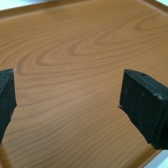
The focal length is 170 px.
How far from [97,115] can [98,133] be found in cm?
1.9

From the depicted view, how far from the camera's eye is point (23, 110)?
156mm

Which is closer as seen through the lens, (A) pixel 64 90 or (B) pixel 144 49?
(A) pixel 64 90

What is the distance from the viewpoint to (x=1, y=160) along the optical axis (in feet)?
0.41

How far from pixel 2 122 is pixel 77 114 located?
0.10 metres

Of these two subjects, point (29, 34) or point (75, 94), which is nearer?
point (75, 94)

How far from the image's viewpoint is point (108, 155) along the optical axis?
0.492ft

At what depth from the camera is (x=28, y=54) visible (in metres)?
0.20

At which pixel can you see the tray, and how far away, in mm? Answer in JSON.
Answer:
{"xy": [79, 69], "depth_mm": 208}

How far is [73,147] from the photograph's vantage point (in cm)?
14.7

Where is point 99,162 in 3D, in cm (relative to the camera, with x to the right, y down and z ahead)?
(1.2, 6.5, 14.4)

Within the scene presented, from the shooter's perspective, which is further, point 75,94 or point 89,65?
point 89,65

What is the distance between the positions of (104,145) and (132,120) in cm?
6.7

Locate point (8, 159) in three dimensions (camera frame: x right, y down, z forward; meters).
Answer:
(-0.060, 0.060, 0.127)

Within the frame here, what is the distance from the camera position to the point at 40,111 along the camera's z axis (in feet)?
0.53

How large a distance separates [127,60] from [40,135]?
15.4 centimetres

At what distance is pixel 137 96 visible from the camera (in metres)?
0.09

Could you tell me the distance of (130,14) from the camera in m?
0.33
